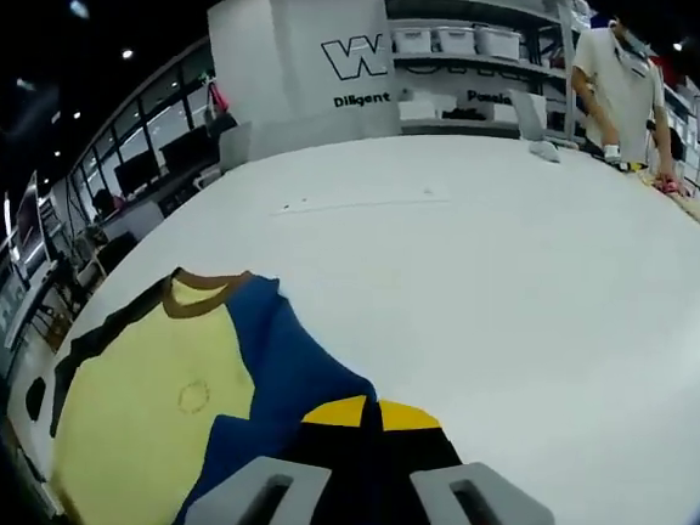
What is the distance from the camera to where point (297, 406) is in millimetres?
126

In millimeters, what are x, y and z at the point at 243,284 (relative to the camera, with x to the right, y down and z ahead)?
(-108, 21, 245)

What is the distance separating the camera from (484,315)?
17.1 cm

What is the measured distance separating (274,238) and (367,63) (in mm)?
2433

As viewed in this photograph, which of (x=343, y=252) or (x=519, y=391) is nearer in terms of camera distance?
(x=519, y=391)

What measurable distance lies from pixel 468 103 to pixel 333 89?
1298mm

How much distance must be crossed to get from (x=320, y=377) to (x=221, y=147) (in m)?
2.392

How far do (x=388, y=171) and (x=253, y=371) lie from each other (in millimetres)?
437

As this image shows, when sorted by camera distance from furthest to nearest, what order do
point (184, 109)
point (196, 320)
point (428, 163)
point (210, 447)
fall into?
point (184, 109) > point (428, 163) > point (196, 320) > point (210, 447)

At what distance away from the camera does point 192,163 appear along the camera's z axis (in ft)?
7.086

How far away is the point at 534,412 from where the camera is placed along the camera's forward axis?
0.335ft

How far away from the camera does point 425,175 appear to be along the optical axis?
0.437 m

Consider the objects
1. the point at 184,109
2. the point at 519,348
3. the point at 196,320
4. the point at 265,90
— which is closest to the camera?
the point at 519,348

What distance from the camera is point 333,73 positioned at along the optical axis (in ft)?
6.468

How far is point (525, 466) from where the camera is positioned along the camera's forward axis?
0.078 m

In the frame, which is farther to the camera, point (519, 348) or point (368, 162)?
point (368, 162)

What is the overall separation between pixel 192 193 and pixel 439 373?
2390mm

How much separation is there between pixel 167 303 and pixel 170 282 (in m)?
0.037

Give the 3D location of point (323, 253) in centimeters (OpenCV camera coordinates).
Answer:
(-2.8, -1.0, 27.6)

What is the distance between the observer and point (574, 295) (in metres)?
0.160

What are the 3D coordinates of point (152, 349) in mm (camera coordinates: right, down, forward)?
(-205, 83, 195)

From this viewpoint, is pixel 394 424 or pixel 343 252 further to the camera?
pixel 343 252

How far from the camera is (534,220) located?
0.876 ft
